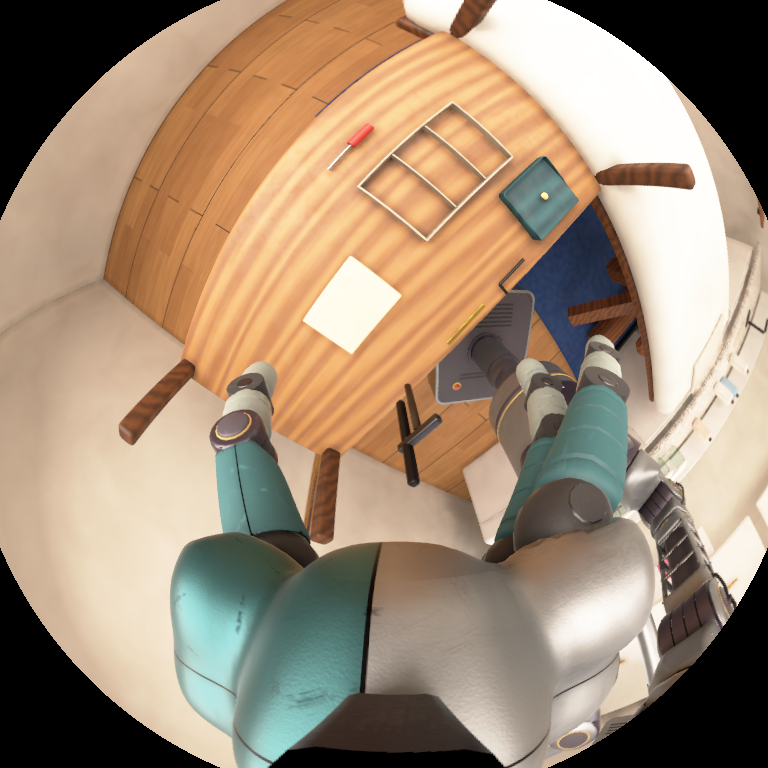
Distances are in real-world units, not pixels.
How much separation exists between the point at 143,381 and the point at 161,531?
2.749ft

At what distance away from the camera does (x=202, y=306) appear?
489 mm

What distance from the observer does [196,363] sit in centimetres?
56.9

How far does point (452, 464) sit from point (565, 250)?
6.262 ft

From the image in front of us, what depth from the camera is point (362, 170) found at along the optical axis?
14.55 inches

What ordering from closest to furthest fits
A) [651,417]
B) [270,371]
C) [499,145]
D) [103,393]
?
1. [270,371]
2. [499,145]
3. [103,393]
4. [651,417]

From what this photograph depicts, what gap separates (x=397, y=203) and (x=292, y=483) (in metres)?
1.414

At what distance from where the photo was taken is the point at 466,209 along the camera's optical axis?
41.8 cm

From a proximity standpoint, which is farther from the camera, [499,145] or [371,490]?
[371,490]

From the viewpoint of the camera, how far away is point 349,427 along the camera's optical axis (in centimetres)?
71.1

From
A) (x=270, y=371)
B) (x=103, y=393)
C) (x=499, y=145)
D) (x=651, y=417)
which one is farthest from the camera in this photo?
(x=651, y=417)

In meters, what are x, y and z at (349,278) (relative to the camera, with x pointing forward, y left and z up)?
(0.486, 0.071, 0.218)

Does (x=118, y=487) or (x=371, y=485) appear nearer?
(x=118, y=487)

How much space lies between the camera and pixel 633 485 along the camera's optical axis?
38.2 centimetres

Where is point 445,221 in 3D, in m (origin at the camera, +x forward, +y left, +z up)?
(0.418, -0.122, 0.323)

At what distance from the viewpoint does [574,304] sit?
1.330m

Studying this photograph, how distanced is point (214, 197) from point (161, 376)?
107.9cm

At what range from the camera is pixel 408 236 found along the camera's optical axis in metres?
0.451

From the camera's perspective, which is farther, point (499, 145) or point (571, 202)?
point (571, 202)

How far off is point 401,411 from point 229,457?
1.381 feet

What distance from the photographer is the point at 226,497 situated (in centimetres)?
8.6

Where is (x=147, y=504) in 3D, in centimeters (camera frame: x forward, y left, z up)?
(63.8, 100.3, -51.1)

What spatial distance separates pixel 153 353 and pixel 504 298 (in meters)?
2.045
